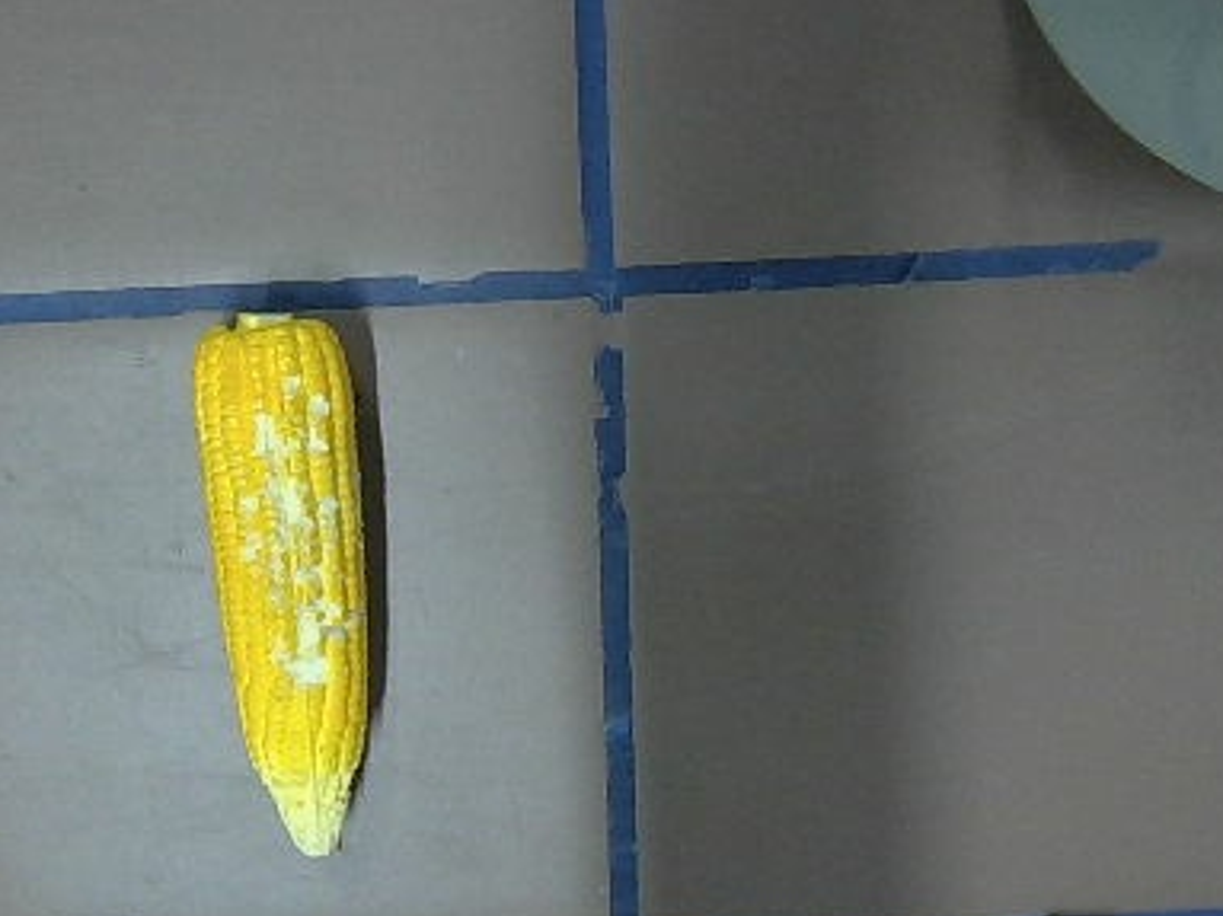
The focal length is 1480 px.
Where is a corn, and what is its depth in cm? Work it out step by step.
Pixel: (276, 429)
Edges: (268, 318), (307, 853)
Span in pixels = √((307 - 268)² + (853 - 318)²) = 536 px
Physical span ≈ 18.0 cm
Distance = focal length · physical span / span in pixels = 1480 · 18.0 / 536 = 49.7 cm
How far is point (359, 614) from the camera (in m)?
0.48
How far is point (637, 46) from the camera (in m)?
0.48
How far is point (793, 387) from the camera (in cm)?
49.8
